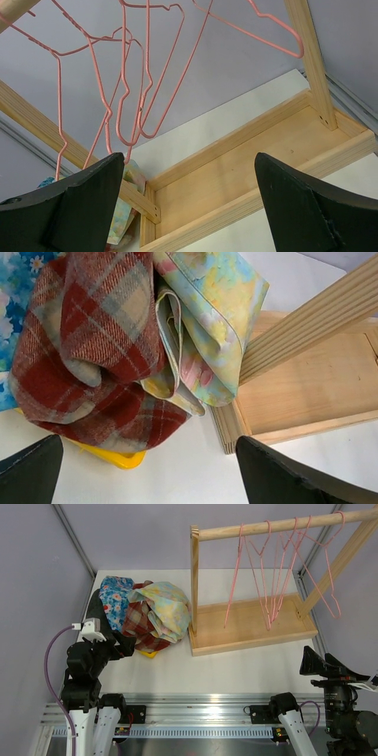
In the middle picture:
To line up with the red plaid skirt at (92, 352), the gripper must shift left.
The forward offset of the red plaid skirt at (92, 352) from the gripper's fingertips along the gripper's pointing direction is 4 in.
